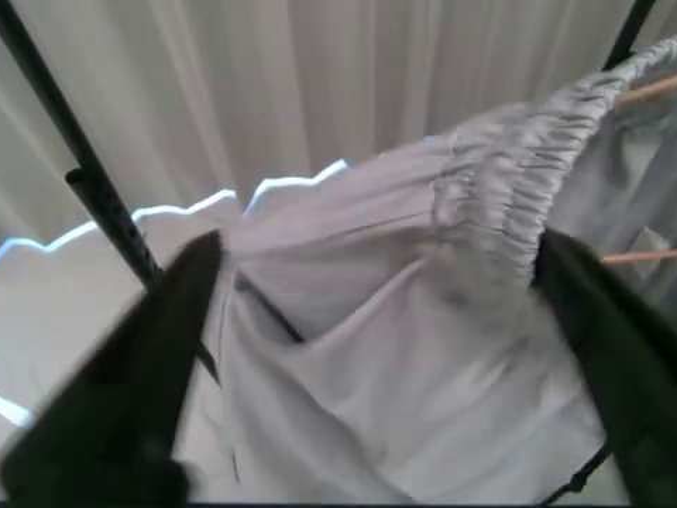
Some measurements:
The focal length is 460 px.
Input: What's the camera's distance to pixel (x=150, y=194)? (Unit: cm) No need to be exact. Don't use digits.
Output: one hundred thirty-nine centimetres
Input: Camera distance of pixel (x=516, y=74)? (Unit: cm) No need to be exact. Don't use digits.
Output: one hundred forty-one centimetres
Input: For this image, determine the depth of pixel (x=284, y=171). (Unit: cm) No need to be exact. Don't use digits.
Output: one hundred forty-eight centimetres
